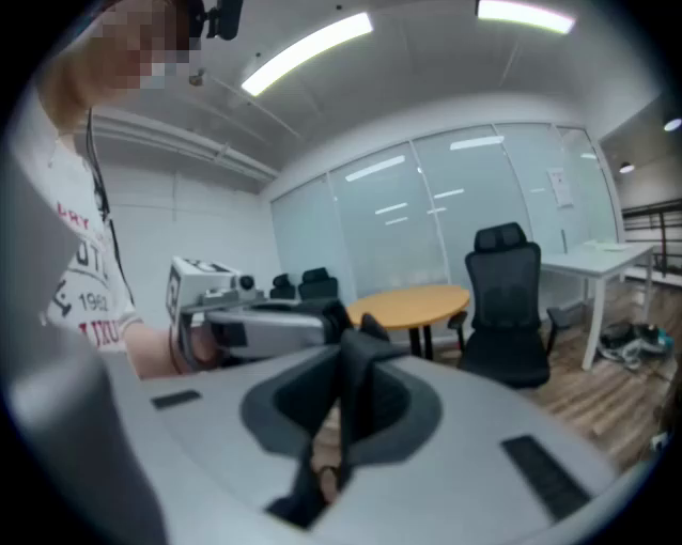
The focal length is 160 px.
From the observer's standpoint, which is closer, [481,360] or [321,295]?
[481,360]

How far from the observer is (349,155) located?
1741mm

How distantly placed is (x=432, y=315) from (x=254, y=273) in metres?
2.123

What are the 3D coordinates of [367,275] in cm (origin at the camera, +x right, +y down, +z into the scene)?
(29.9, 3.1, 182.4)

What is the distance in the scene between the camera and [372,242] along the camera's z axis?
1.761 metres

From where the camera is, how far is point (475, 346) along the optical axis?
0.778 meters

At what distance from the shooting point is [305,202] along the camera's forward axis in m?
2.066

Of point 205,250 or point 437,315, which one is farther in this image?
point 205,250

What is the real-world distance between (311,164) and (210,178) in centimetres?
146.8

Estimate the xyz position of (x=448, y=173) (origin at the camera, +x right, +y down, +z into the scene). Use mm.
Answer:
(1131, -1040, 1348)

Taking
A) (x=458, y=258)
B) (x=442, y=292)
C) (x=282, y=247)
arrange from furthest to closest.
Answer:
(x=282, y=247)
(x=458, y=258)
(x=442, y=292)

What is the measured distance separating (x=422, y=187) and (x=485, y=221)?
750 mm

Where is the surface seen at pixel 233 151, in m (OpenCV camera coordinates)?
(-1.291, -1.443, 1.443)

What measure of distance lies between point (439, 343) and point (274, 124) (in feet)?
12.662

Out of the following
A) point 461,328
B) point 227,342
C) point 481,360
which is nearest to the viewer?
point 227,342

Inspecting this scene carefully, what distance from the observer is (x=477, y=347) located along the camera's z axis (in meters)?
0.761

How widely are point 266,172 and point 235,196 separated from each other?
58.3 centimetres

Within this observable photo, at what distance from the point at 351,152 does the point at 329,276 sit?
159.1 cm

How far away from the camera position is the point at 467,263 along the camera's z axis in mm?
975

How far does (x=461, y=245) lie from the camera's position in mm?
1403

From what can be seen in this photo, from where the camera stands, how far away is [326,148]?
184.7 cm

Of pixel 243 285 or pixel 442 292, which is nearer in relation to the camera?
pixel 243 285

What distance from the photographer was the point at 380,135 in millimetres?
1557
